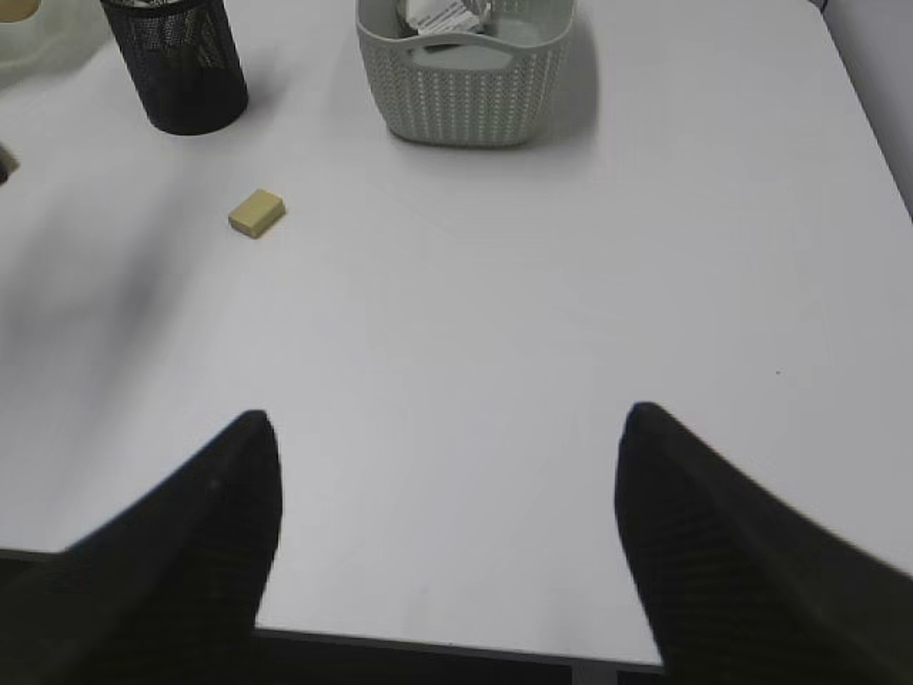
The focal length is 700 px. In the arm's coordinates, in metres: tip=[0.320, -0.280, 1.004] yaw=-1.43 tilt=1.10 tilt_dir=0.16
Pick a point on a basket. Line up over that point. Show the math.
Basket: pixel (480, 92)
Where the gripper would land: below the picture
Error right in the picture ≈ 0.021 m
Error up in the picture ≈ 0.356 m
Picture right, in the arm's axes = (cos(yaw), sin(yaw)) = (cos(-1.43), sin(-1.43)) = (0.140, -0.990)
Picture up, in the arm's axes = (-sin(yaw), cos(yaw)) = (0.990, 0.140)
Move = error right × picture right + error up × picture up = 0.021 × (0.140, -0.990) + 0.356 × (0.990, 0.140) = (0.355, 0.029) m
Goal = tip + move = (0.320, -0.280) + (0.355, 0.029) = (0.675, -0.251) m
Length of the move = √(0.355² + 0.029²) = 0.356 m
Already lined up (within 0.02 m)? 0.356 ≥ 0.02, so no
